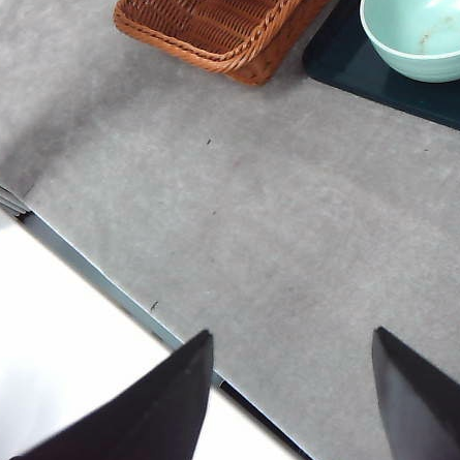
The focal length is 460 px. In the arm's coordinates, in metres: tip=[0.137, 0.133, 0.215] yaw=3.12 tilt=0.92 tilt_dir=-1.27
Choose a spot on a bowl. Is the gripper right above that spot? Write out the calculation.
Bowl: at (446, 26)
Spot straight below the gripper: (410, 420)
Gap right in the image ≈ 0.064 m
Gap up in the image ≈ 0.303 m
Image right, in the arm's axes = (cos(yaw), sin(yaw)) = (cos(3.12), sin(3.12)) = (-1.000, 0.022)
Image up, in the arm's axes = (-sin(yaw), cos(yaw)) = (-0.022, -1.000)
Move = gap right * image right + gap up * image up = 0.064 * (-1.000, 0.022) + 0.303 * (-0.022, -1.000) = (-0.071, -0.302) m
Goal = tip + move = (0.137, 0.133) + (-0.071, -0.302) = (0.066, -0.169) m
Distance to move = sqrt((-0.071)^2 + (-0.302)^2) = 0.310 m
Lined up (within 0.02 m)? 0.310 >= 0.02, so no
